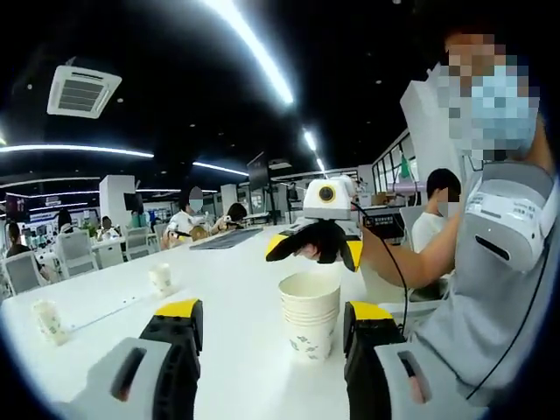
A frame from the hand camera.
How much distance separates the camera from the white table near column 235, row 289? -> I'd estimate 47.4 centimetres.
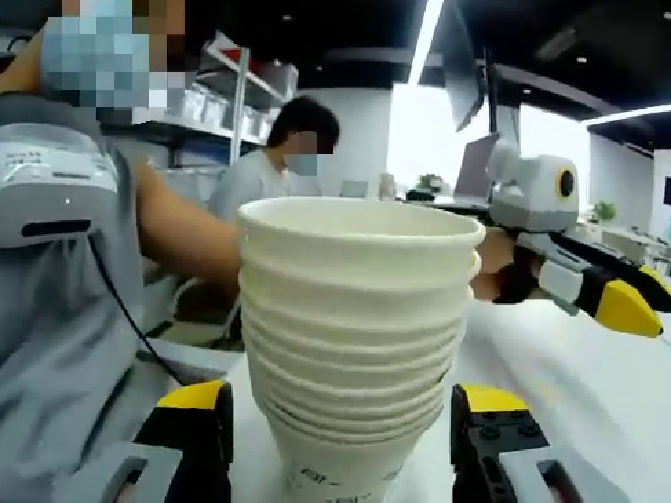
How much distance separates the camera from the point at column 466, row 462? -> I'd estimate 6.9 centimetres.
